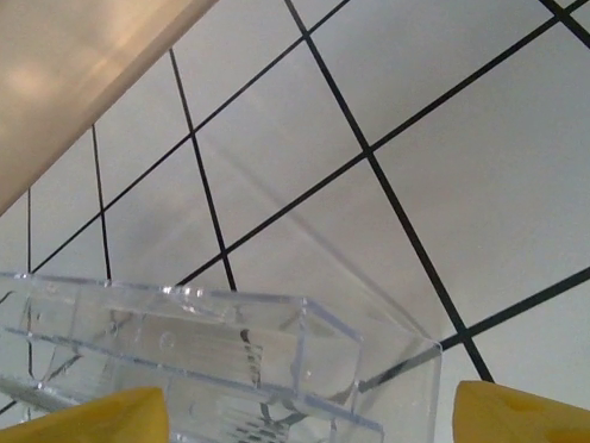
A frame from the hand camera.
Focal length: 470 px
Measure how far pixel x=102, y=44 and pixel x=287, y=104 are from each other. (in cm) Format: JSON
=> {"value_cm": 20.6}
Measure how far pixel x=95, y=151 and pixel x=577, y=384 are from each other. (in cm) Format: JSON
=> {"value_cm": 37.2}
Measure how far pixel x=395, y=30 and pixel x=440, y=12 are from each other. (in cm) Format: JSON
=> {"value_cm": 2.4}
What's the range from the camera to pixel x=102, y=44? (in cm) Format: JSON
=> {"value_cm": 39.1}
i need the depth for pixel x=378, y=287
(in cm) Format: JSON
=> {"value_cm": 20.7}
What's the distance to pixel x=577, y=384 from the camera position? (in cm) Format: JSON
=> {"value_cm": 15.4}
